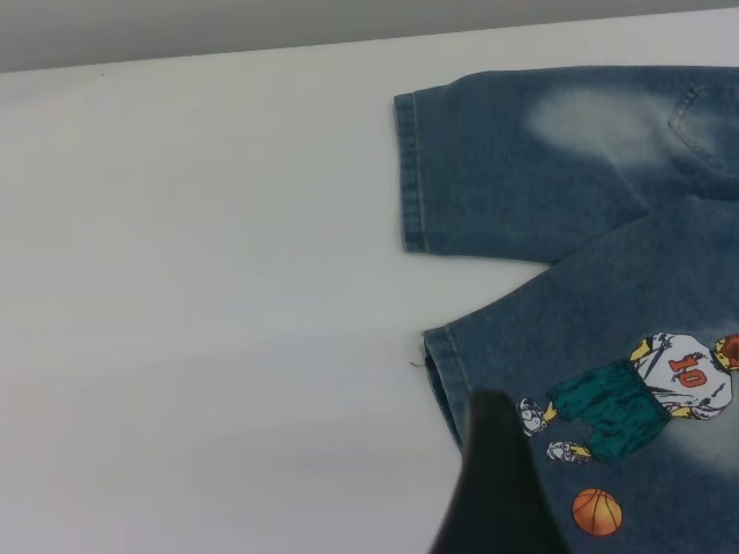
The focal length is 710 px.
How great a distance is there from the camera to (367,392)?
468 mm

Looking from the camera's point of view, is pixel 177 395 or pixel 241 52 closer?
pixel 177 395

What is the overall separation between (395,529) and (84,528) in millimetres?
183

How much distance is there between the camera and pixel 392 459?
17.33 inches

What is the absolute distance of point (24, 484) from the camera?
43.8 cm

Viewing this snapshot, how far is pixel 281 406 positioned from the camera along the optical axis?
1.523 feet

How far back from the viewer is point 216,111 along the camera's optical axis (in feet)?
2.096

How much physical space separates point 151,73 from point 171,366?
327 mm

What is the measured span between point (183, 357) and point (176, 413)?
0.043 meters

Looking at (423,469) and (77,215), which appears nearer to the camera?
(423,469)

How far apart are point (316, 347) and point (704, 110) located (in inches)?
15.67

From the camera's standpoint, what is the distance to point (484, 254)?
0.532 meters

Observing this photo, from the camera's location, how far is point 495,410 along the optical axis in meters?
0.117

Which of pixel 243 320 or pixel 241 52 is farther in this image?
pixel 241 52

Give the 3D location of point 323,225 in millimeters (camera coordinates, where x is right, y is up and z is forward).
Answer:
(-42, 48, 555)

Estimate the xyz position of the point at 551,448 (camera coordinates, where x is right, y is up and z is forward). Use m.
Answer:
(0.108, -0.101, 0.442)

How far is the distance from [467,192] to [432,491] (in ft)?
0.807

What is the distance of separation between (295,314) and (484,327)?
135 millimetres

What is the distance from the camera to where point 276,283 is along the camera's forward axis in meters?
0.523

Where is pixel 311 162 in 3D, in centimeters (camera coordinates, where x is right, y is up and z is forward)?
(-5.6, 10.5, 59.7)

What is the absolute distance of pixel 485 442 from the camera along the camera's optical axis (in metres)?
0.105
